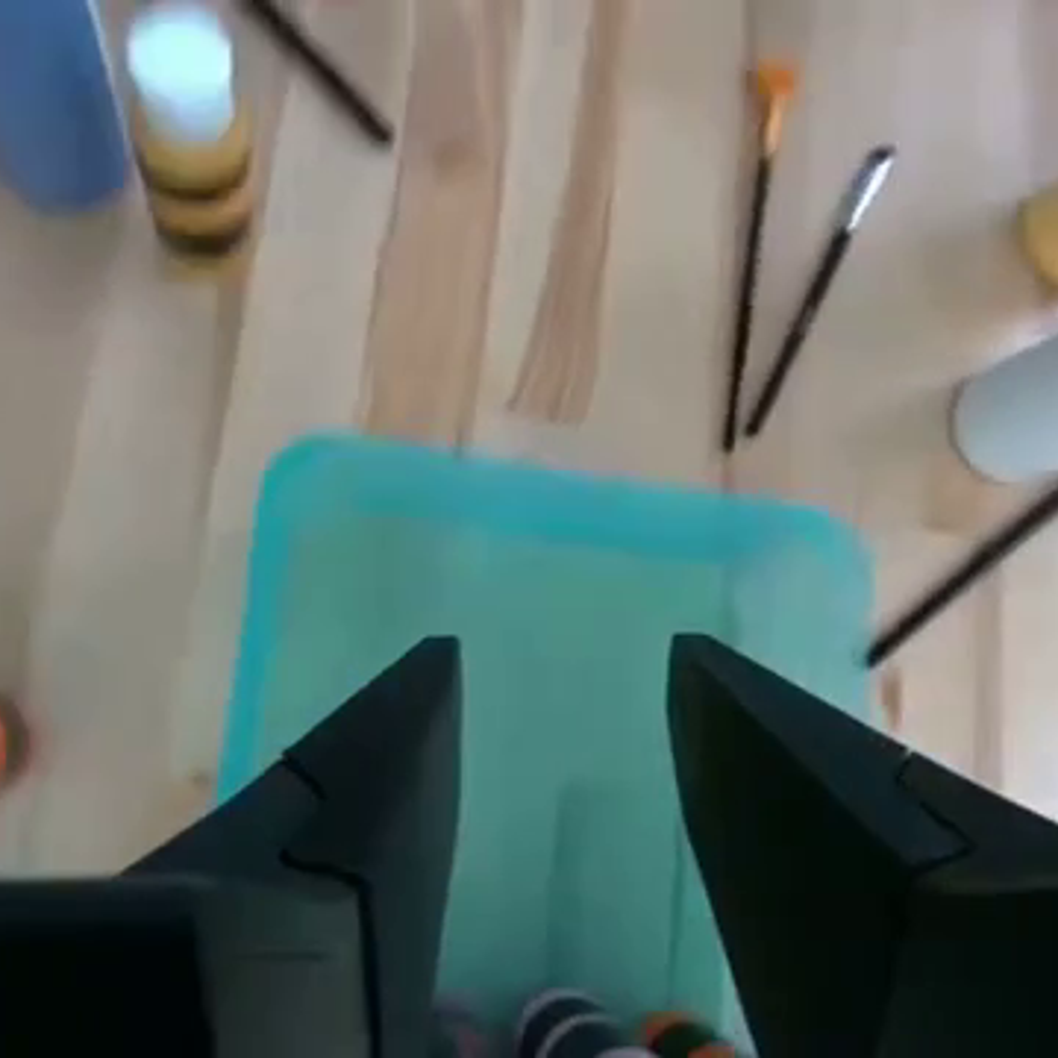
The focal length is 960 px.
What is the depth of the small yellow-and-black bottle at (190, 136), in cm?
26.8
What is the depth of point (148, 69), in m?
0.247
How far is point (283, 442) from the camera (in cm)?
33.5
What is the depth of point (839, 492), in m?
0.377
